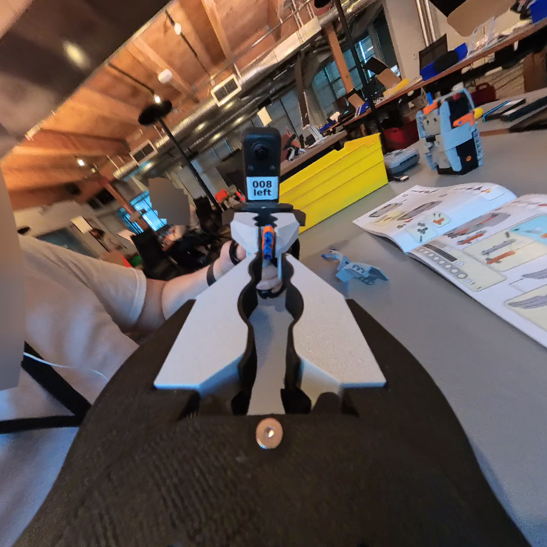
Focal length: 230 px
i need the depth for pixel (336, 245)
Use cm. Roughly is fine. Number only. 40
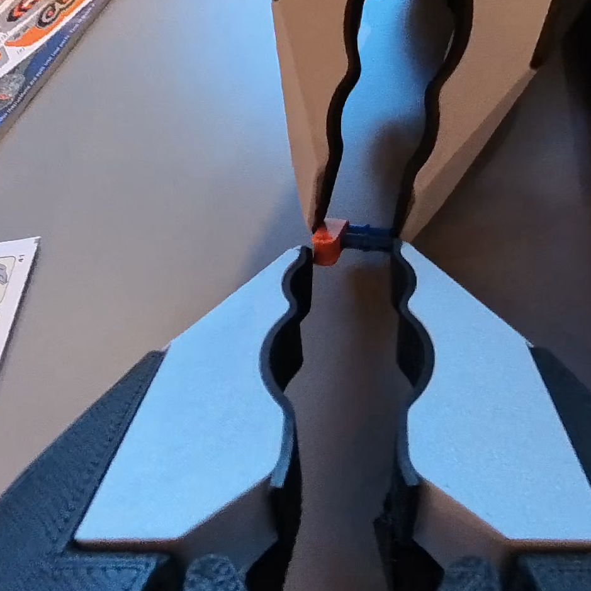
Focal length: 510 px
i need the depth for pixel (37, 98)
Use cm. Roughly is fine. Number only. 30
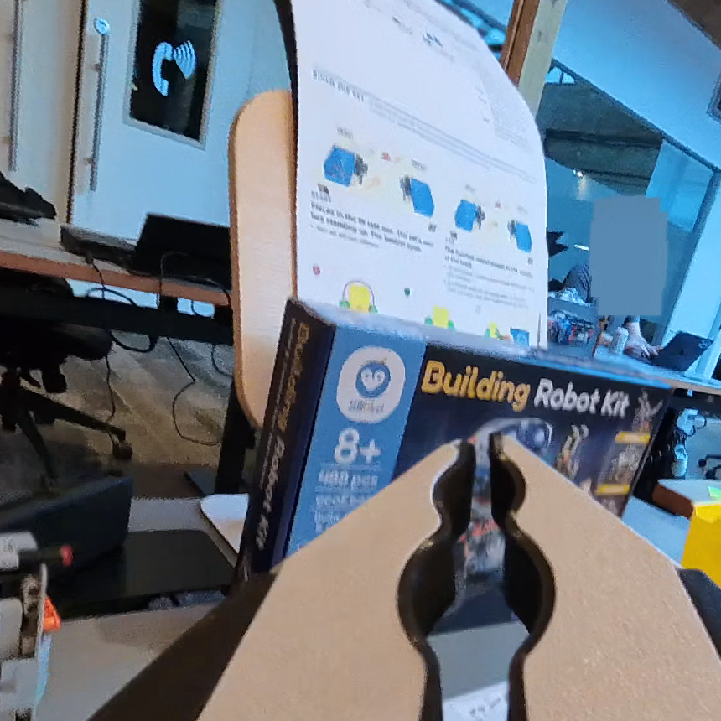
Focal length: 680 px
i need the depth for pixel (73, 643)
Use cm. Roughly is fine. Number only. 42
